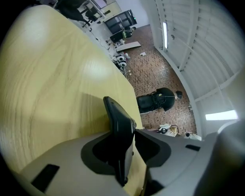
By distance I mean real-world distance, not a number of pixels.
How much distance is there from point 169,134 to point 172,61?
3.196 m

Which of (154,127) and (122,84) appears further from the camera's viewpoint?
(154,127)

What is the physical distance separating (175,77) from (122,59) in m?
2.771

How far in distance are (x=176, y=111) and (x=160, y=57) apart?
2.752m

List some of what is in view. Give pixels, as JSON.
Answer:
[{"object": "black bag", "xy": [155, 101]}, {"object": "calculator", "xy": [118, 124]}]

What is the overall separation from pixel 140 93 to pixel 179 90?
5.291 ft

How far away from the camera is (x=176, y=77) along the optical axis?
6.402 ft

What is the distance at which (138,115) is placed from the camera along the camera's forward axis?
0.333 m

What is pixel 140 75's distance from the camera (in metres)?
2.749

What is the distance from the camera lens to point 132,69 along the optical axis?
10.037 feet

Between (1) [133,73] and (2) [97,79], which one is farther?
(1) [133,73]

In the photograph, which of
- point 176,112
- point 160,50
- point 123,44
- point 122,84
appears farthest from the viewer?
point 123,44

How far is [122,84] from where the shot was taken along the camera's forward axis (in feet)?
0.906

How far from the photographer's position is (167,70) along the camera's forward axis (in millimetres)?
2195

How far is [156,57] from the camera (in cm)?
258.5

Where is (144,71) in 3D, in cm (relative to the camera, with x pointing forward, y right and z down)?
(271.5, 105.5, -134.8)

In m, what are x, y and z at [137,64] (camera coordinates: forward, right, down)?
(2.988, 0.800, -1.841)

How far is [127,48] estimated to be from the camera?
341.0 cm
